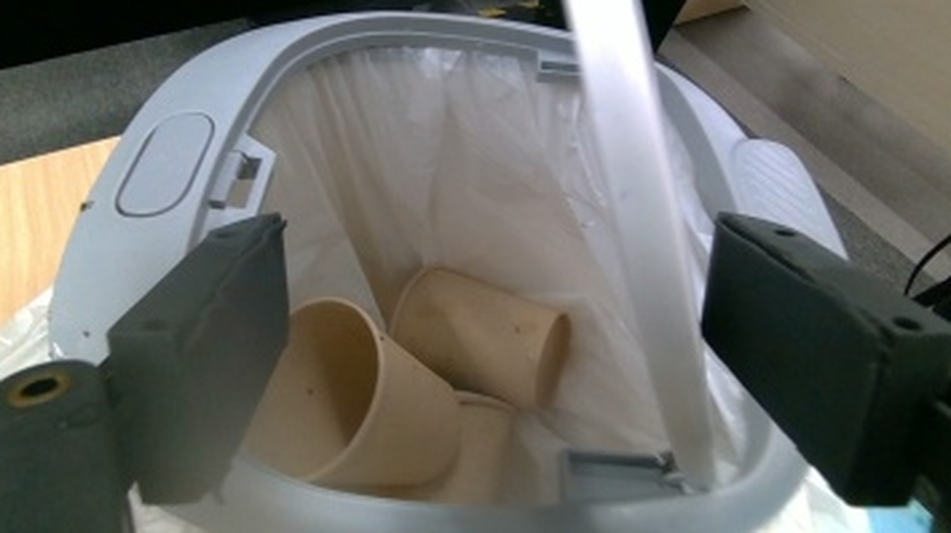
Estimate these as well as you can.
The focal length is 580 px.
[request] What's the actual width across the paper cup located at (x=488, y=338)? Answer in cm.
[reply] 5.3 cm.
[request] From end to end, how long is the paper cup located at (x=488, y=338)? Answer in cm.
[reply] 9.3 cm.
